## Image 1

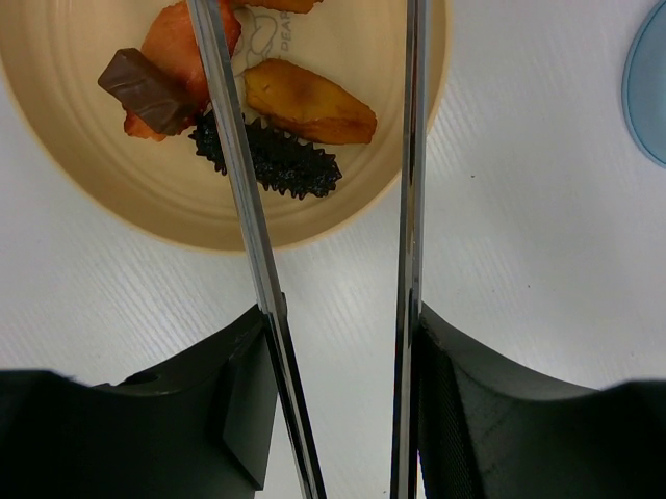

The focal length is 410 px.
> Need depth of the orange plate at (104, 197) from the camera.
19.2 cm.
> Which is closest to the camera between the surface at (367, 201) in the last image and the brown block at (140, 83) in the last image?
The brown block at (140, 83) in the last image.
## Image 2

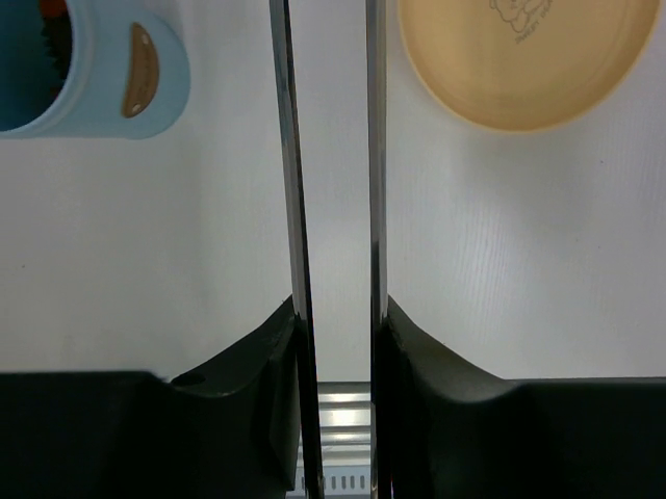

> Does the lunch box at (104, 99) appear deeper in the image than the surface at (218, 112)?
No.
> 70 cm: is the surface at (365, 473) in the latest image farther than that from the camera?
No.
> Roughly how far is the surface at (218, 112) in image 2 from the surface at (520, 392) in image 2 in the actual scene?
35.6 cm.
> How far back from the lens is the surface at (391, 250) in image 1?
23.5 cm.
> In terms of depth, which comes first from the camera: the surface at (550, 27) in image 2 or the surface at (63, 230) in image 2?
The surface at (550, 27) in image 2.
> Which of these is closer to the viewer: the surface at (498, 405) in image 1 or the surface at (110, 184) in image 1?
The surface at (498, 405) in image 1.
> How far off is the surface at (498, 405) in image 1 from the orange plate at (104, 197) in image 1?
19.7 cm.
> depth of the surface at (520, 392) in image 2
3.3 cm.
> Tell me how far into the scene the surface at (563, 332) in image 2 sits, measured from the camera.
39.9 cm.
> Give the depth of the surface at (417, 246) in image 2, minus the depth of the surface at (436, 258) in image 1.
13.6 cm.
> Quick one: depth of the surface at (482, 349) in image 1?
9.3 cm.
